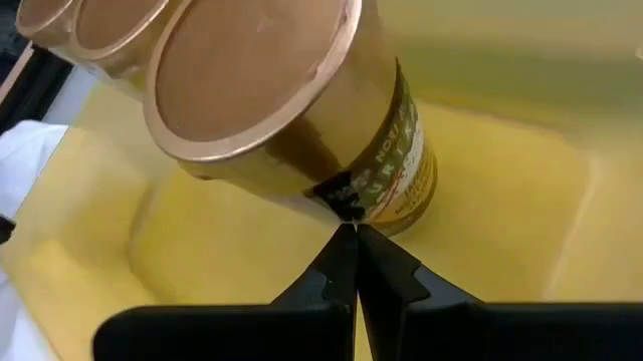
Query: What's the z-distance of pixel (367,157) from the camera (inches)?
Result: 3.4 in
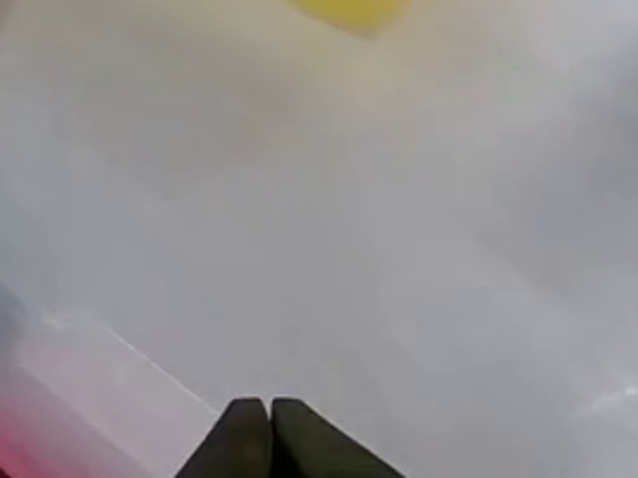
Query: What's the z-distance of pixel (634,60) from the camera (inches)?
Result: 12.8 in
